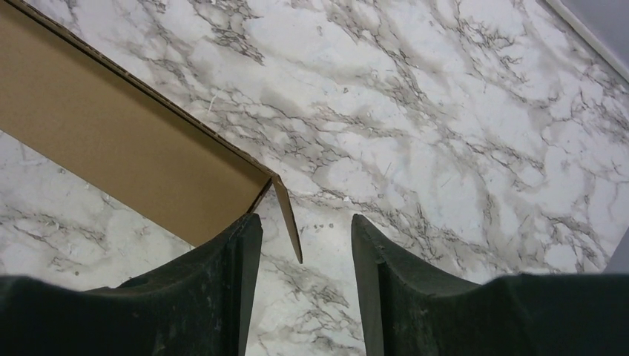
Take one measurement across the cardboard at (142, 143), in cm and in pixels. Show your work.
Real size: about 6.2 cm
Edge pixels: (110, 194), (170, 102)
Size in the image = sqrt((170 - 110)^2 + (194 - 102)^2) = 110 px
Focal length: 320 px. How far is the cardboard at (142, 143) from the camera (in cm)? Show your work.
Distance from the camera = focal length * real size / size in the image = 320 * 6.2 / 110 = 18.0 cm
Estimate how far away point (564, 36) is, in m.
0.462
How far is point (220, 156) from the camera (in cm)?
18.9
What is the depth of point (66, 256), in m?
0.336
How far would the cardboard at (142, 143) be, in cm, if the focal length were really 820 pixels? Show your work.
Distance from the camera = focal length * real size / size in the image = 820 * 6.2 / 110 = 46.2 cm
